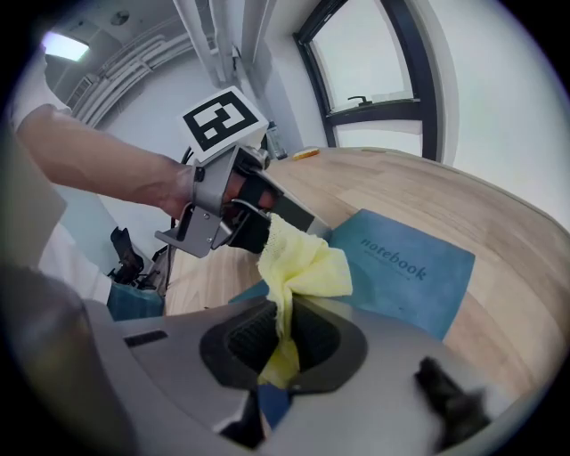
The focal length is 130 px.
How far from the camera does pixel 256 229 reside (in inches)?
6.22

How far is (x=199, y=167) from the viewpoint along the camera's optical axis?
8.4 cm

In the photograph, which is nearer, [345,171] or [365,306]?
[365,306]

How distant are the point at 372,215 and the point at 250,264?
17.6 centimetres

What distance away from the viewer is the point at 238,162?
3.88 inches

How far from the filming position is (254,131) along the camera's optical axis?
0.297ft

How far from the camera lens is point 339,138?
1.060 metres

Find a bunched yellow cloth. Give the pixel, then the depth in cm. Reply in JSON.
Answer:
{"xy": [303, 263], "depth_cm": 10.7}

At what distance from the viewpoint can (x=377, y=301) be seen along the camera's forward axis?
0.086m

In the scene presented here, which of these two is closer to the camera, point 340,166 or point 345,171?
point 345,171

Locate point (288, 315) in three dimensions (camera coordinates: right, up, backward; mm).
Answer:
(1, -69, -94)

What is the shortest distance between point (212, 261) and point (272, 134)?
2.734ft

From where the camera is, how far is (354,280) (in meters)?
0.108

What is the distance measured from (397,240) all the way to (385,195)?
11.9 centimetres

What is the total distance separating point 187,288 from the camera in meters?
0.182

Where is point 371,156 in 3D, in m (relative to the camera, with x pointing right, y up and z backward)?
(0.279, 0.237, -0.371)

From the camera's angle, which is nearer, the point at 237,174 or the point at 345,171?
the point at 237,174

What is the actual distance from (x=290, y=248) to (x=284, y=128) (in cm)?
167.3
